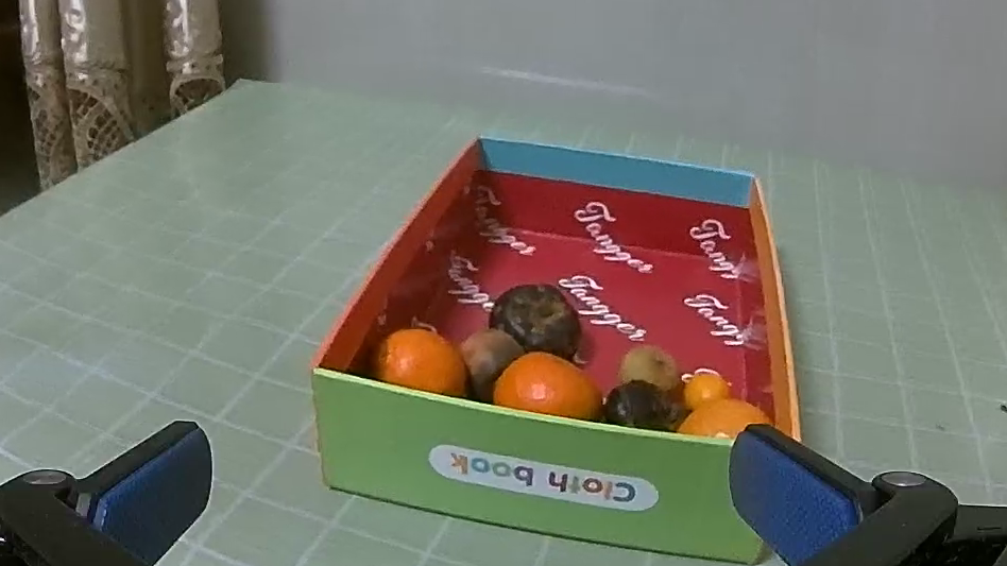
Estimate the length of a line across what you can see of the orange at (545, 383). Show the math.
Real span: about 3.9 cm
Opposite edges: (500, 375), (601, 393)
Apparent span = sqrt((601 - 500)^2 + (393 - 375)^2) = 103 px
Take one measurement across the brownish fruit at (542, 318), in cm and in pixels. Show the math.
Real span: about 4.1 cm
Opposite edges: (492, 308), (580, 326)
Apparent span = sqrt((580 - 492)^2 + (326 - 308)^2) = 90 px
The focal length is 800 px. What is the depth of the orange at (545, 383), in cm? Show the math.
Distance from the camera = focal length * real span / apparent span = 800 * 3.9 / 103 = 30.3 cm
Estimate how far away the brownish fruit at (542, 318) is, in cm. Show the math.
Distance from the camera = focal length * real span / apparent span = 800 * 4.1 / 90 = 36.4 cm
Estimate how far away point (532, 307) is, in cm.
35.9
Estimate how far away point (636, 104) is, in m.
0.693
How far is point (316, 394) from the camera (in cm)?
26.8
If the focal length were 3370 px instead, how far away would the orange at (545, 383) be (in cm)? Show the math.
Distance from the camera = focal length * real span / apparent span = 3370 * 3.9 / 103 = 127.6 cm
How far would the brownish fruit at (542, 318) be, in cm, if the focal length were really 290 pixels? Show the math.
Distance from the camera = focal length * real span / apparent span = 290 * 4.1 / 90 = 13.2 cm
